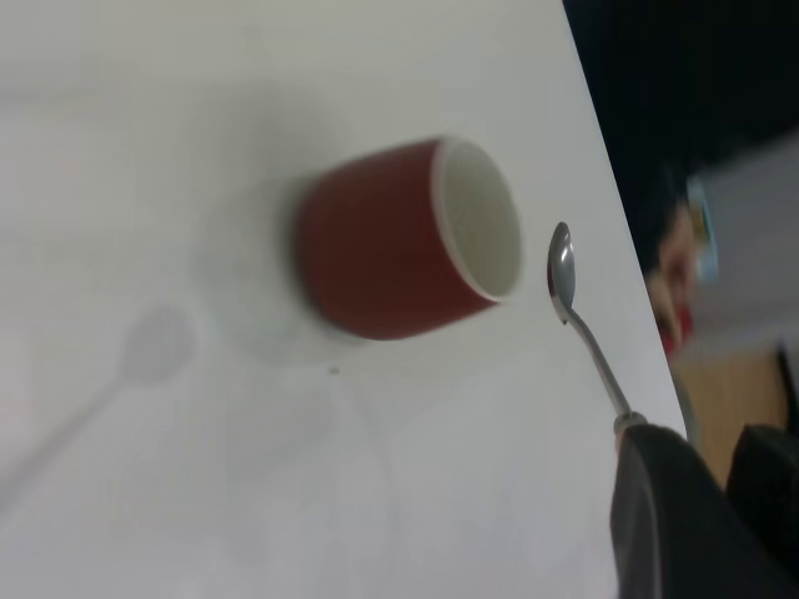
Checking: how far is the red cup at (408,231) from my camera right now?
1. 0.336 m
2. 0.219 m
1
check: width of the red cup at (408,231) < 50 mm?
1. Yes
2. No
2
